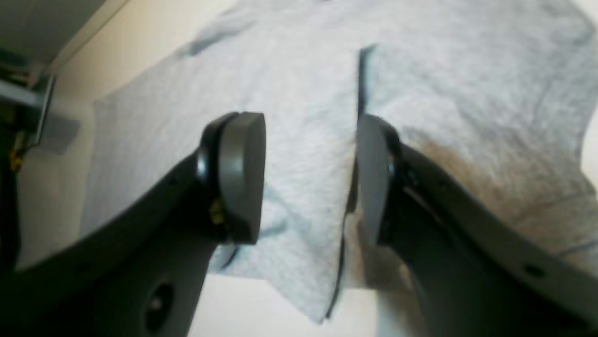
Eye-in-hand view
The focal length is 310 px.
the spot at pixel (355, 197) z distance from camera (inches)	8.4
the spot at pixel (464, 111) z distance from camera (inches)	7.0
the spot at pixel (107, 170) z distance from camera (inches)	20.2
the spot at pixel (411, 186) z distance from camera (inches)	3.1
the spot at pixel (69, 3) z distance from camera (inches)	28.5
